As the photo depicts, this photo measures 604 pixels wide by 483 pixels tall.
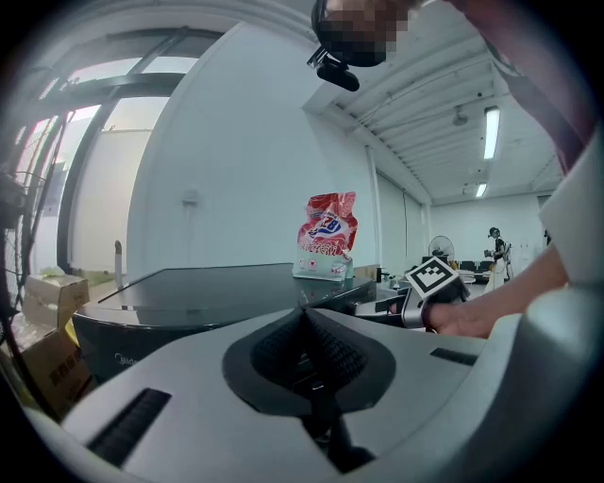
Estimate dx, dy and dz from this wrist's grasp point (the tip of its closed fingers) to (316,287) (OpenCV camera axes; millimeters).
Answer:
(24, 48, 185)

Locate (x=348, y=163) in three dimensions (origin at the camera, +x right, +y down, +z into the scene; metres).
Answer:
(0.572, -0.927, 1.569)

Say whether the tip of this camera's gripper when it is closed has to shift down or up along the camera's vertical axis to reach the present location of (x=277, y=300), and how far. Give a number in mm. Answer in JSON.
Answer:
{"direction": "down", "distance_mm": 43}

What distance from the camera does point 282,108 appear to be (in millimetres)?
1081

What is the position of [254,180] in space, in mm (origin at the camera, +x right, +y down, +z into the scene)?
(-334, -419, 941)

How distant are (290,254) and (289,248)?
0.045 meters

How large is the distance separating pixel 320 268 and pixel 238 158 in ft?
3.151

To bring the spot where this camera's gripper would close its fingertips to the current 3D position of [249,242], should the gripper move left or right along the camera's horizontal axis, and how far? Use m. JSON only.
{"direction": "left", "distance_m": 0.353}

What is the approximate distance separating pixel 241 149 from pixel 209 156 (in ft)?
0.746

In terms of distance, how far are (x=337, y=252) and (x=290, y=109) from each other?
155.0cm

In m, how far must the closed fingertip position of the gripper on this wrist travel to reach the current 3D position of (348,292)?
0.181

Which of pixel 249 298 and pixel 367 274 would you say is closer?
pixel 249 298

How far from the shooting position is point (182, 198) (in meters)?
0.689

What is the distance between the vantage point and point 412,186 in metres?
3.072

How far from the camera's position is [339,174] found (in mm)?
1448

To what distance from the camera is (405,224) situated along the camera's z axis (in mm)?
3029

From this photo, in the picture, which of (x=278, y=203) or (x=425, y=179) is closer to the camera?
(x=278, y=203)

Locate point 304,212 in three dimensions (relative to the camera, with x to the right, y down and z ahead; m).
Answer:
(0.023, -0.224, 1.165)

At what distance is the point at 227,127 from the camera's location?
2.704 ft

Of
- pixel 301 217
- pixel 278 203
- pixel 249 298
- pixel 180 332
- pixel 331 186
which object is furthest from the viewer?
pixel 331 186

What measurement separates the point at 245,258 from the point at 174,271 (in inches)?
18.94

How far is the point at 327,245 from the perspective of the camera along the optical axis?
0.364 metres

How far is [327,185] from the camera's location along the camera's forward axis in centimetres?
133.8

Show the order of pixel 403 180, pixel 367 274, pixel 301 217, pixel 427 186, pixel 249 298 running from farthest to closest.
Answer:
pixel 427 186
pixel 403 180
pixel 367 274
pixel 301 217
pixel 249 298

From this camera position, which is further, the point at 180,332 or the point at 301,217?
the point at 301,217

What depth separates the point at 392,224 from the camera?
8.293 feet

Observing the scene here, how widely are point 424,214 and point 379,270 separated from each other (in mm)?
3880
